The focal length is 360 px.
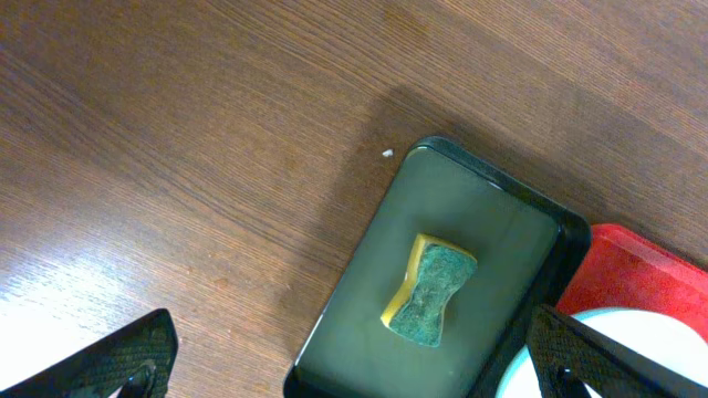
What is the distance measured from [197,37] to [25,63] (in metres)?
0.15

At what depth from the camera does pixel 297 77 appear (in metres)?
0.33

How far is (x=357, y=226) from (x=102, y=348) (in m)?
0.28

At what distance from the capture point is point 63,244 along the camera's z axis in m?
0.33

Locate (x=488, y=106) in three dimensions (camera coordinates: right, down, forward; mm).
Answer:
(127, -89, 341)

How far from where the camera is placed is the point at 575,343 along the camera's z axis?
7.6cm

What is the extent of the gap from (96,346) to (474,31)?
360mm

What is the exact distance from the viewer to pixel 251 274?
341mm

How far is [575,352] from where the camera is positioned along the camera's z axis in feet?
0.25

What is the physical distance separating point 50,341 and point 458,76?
0.46 m

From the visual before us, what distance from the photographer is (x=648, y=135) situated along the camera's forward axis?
0.36 m

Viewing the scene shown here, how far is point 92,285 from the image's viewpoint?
331 mm

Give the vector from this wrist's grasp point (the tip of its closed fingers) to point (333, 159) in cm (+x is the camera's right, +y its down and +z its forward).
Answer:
(-1.9, -7.1, 24.0)

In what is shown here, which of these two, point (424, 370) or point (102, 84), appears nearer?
point (102, 84)

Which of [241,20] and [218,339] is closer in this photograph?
[241,20]

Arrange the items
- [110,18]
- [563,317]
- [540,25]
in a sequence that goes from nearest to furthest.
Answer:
[563,317] → [110,18] → [540,25]

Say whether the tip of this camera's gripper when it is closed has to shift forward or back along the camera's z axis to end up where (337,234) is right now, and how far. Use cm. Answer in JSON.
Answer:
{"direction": "forward", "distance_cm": 24.8}

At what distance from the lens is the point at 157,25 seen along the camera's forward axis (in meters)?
0.31

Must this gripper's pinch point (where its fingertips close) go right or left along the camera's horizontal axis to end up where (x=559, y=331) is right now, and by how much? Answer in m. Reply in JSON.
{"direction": "right", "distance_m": 0.048}

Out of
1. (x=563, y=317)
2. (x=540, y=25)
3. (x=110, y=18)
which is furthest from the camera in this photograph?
(x=540, y=25)

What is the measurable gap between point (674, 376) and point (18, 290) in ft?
1.49

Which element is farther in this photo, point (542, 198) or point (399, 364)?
point (399, 364)

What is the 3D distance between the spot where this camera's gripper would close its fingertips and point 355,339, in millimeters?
278

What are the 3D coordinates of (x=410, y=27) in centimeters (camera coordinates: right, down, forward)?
(5.1, -15.9, 32.8)

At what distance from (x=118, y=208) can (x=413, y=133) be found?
0.918 ft

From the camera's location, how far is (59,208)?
0.32 m

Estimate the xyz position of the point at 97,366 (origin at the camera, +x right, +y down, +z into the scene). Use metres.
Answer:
(-0.049, 0.032, 0.067)
